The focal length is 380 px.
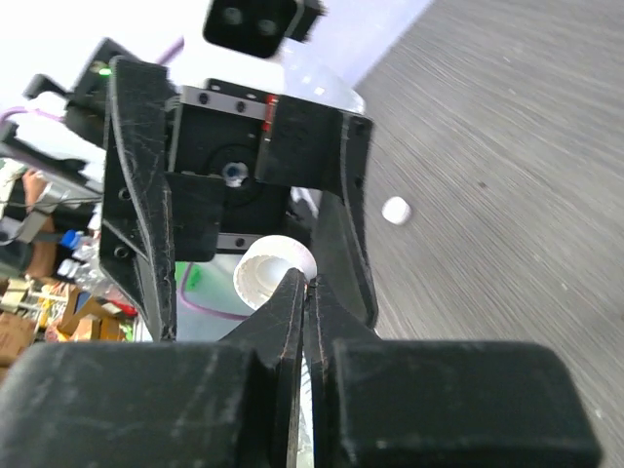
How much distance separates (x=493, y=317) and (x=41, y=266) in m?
1.349

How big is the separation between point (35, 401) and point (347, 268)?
0.170 metres

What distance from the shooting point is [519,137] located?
1.311ft

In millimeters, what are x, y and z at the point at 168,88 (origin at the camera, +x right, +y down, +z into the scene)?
(-64, -64, 168)

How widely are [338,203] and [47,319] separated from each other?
14.221 feet

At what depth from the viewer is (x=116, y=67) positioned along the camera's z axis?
0.520 ft

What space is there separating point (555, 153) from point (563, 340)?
0.179m

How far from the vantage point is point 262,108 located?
0.210 meters

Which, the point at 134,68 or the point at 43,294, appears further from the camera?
the point at 43,294

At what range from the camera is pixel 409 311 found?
405mm

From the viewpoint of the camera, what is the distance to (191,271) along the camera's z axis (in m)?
0.796

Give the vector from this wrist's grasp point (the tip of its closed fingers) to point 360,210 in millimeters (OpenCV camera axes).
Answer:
(29, -31, 62)

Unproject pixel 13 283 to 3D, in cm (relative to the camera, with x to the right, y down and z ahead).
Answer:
(-328.9, 54.4, 413.2)

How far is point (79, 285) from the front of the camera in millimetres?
758

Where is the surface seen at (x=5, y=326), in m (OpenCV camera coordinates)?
(-2.736, 0.822, 3.351)

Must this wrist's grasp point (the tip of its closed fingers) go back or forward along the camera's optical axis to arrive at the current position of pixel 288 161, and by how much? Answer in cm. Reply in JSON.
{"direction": "forward", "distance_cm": 7.1}

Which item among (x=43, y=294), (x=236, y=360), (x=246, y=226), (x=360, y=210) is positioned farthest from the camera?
(x=43, y=294)

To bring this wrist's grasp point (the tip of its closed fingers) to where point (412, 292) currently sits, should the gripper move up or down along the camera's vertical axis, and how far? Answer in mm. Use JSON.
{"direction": "down", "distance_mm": 46}

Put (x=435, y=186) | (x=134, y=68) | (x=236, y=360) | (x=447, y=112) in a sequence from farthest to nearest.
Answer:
(x=447, y=112) → (x=435, y=186) → (x=134, y=68) → (x=236, y=360)

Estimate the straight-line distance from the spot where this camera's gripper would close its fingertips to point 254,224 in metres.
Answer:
0.099

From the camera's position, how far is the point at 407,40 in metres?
0.629

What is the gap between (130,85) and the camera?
0.161 metres

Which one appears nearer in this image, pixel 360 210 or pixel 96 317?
pixel 360 210

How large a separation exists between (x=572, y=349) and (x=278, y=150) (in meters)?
0.266

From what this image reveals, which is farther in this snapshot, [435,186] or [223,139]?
[435,186]

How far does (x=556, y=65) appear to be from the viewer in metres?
0.405

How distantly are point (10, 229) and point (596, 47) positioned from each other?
100.6 cm
